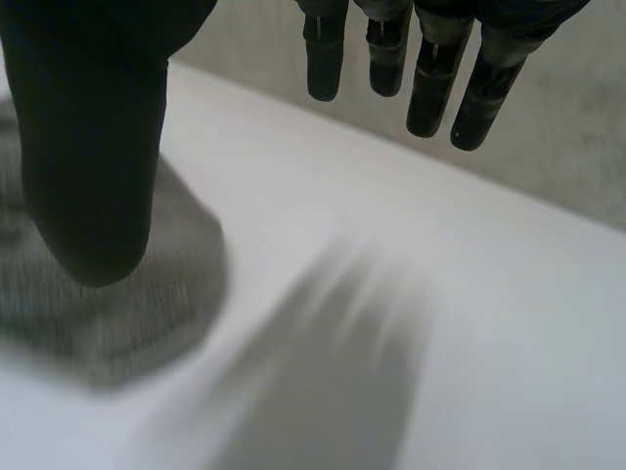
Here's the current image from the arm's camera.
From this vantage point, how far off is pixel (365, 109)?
Depth: 66.4 cm.
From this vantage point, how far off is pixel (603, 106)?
Depth: 52.4 cm.
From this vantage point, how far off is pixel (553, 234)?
Depth: 51.0 cm.
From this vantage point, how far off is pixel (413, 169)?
Depth: 57.2 cm.
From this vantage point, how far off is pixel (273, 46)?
Depth: 69.0 cm.
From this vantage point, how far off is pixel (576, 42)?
Depth: 51.0 cm.
